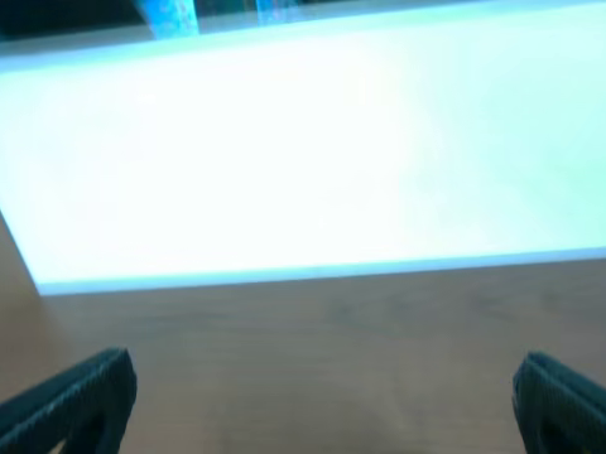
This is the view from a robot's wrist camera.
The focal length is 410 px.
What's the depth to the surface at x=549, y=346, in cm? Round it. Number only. 47
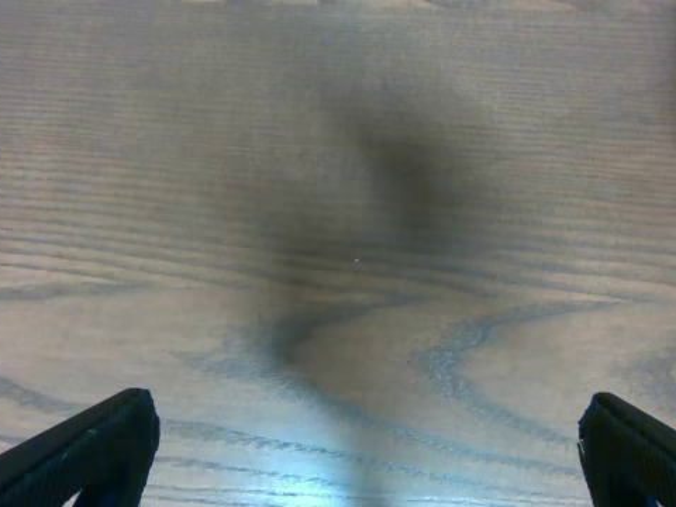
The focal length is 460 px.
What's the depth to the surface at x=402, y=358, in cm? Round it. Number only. 23
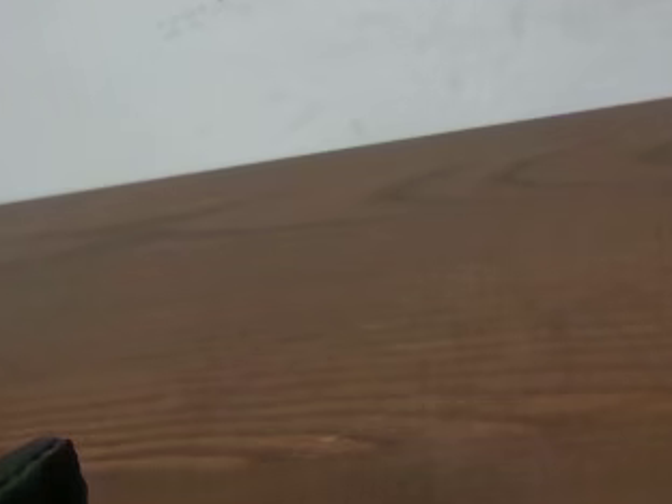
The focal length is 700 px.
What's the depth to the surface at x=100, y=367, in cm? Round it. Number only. 43
